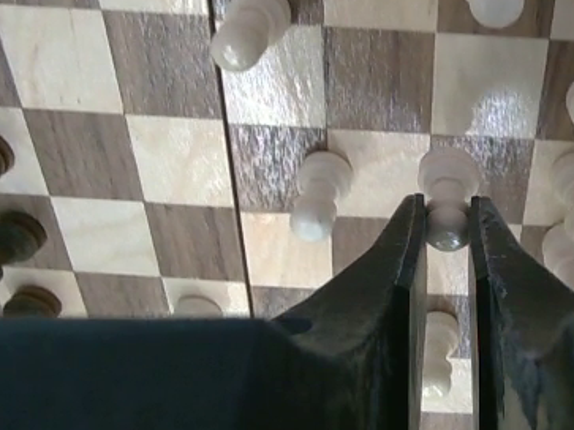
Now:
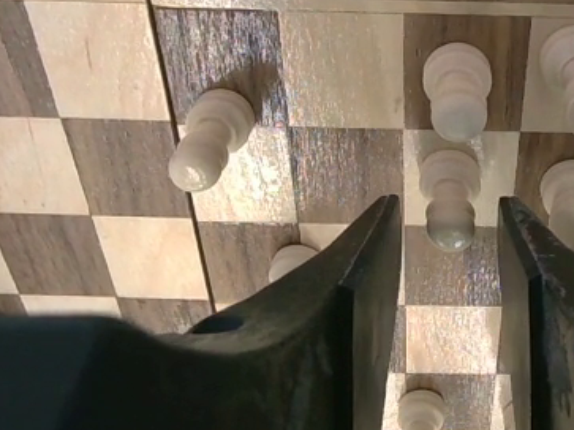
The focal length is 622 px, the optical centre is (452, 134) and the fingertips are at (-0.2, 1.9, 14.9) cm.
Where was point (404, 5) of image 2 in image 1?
out of view
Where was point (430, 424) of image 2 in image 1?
[446, 343]
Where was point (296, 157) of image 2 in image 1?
[328, 59]
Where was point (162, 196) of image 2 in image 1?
[195, 96]
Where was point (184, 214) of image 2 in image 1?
[215, 115]
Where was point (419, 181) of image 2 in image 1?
[448, 88]
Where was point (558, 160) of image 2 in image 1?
out of view
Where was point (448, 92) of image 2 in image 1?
out of view
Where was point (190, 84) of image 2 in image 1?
out of view
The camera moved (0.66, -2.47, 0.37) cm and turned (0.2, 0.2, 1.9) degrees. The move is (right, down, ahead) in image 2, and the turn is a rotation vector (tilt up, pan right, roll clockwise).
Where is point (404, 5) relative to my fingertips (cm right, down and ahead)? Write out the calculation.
Match in image 1: out of view, so can't triangulate
Depth by eye ≈ 14.3 cm
Right of the camera = (x − centre x) × depth ÷ focal length = (404 − 452) × 14.3 ÷ 622 = -1.1 cm
Down from the camera = (y − centre y) × depth ÷ focal length = (5 − 134) × 14.3 ÷ 622 = -3.0 cm
Offset = (right, down, depth) − fingertips = (-1.1, -3.0, 14.3) − (-0.2, 1.9, 14.9) = (-0.9, -4.9, -0.6) cm
Between the fingers? no
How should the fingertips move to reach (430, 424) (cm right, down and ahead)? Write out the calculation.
Match in image 1: (446, 343)
Lens distortion: small
With the camera's turn undone = (446, 343) rotated by (-0.2, -0.2, -1.9) degrees = (451, 346)
Parallax in y = 346 − 424 = -78 px
Pixels from centre = 346 − 134 = 212 px
Depth = (focal length × move down − pixels from centre × move ahead) ÷ parallax = (622 × (-2.47) − 212 × 0.37) ÷ (-78) = (-1536.34 − 78.44) ÷ (-78) = -1614.78 ÷ (-78) = 20.7 cm
Right of the camera = (x − centre x) × depth ÷ focal length = (430 − 452) × 20.7 ÷ 622 = -0.7 cm
Down from the camera = (y − centre y) × depth ÷ focal length = (424 − 134) × 20.7 ÷ 622 = 9.7 cm
Offset = (right, down, depth) − fingertips = (-0.7, 9.7, 20.7) − (-0.2, 1.9, 14.9) = (-0.5, 7.8, 5.8) cm
Between the fingers? no
